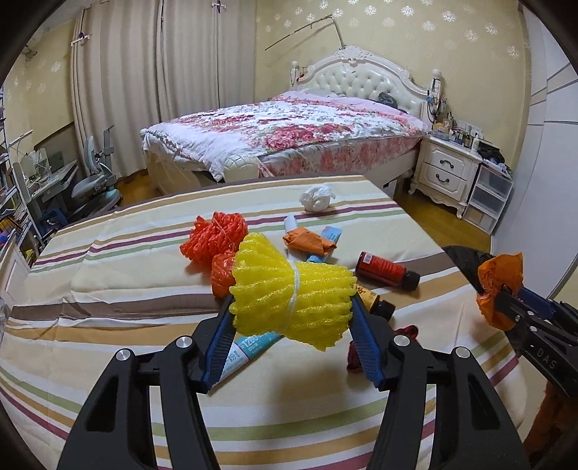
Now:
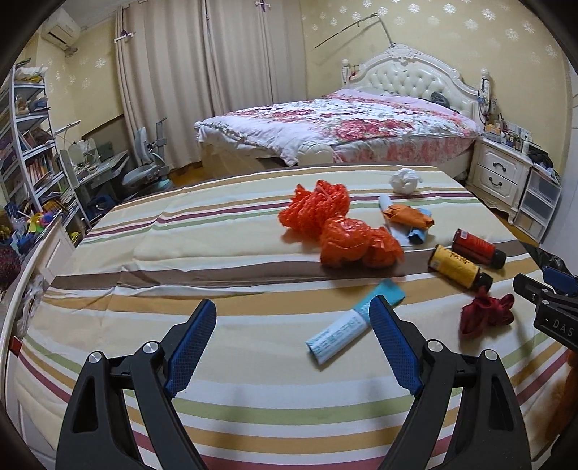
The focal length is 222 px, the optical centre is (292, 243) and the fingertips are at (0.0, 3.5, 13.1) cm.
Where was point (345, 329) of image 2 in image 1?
[227, 361]
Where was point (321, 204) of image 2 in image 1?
[213, 238]
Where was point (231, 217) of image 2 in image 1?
[148, 246]
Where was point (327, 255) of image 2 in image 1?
[214, 290]
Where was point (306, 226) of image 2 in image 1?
[203, 259]
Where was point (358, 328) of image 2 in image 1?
[239, 360]
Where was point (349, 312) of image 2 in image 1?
[231, 346]
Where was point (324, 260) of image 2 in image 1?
[215, 293]
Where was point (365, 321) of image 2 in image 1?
[245, 354]
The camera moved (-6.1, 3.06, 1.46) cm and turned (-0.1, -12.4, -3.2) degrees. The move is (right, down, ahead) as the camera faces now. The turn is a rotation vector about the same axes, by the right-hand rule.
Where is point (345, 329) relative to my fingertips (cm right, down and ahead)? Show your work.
In image 1: (227, 361)
Lens distortion: too large to triangulate
Estimated depth ≈ 14.5 cm
Right of the camera ≈ 3.8 cm
Down from the camera ≈ 6.0 cm
Offset = (right, down, depth) - fingertips = (3.8, 6.0, 14.5) - (0.0, 3.5, 13.1) = (3.8, 2.5, 1.4) cm
Between the fingers? no
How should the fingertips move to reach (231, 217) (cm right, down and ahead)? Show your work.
In image 1: (148, 246)
Lens distortion: too large to triangulate
Estimated depth ≈ 29.4 cm
Right of the camera ≈ -8.3 cm
Down from the camera ≈ -3.6 cm
Offset = (right, down, depth) - fingertips = (-8.3, -3.6, 29.4) - (0.0, 3.5, 13.1) = (-8.3, -7.1, 16.3) cm
Between the fingers? no
